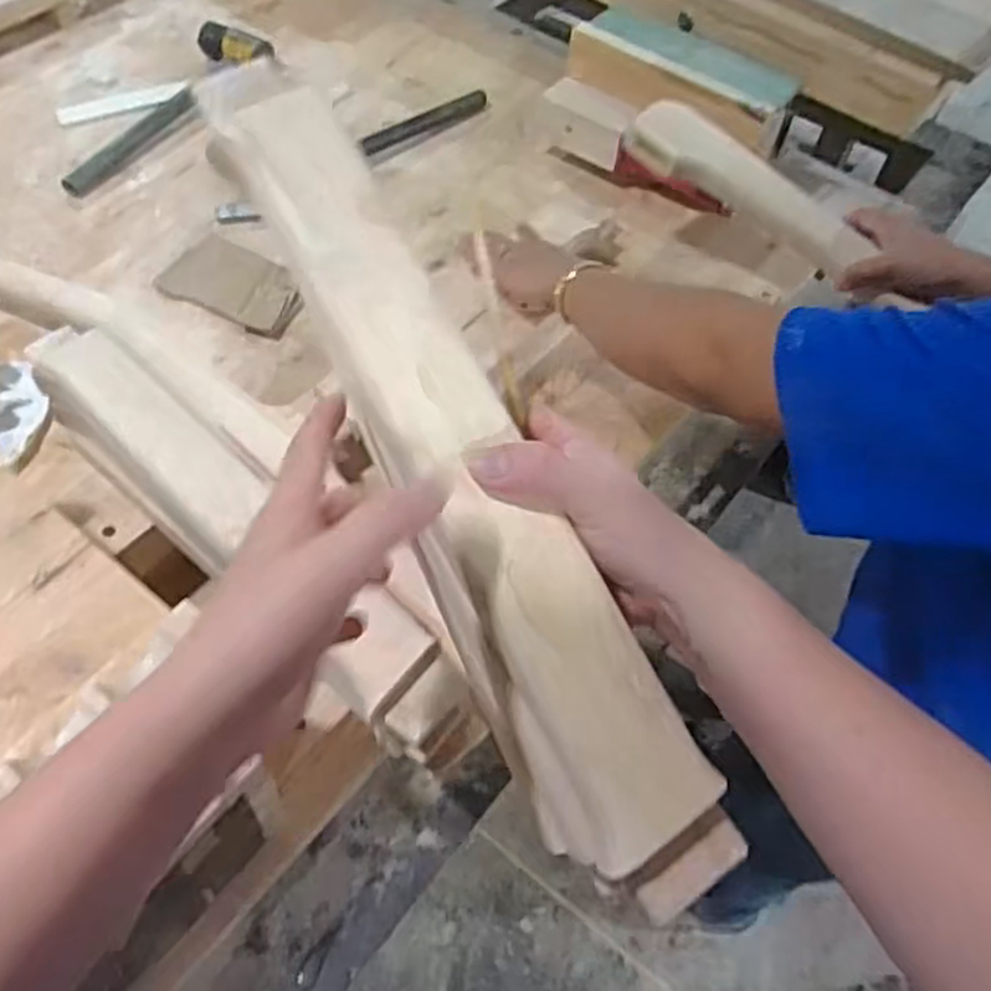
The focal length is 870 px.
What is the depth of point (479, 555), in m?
0.352
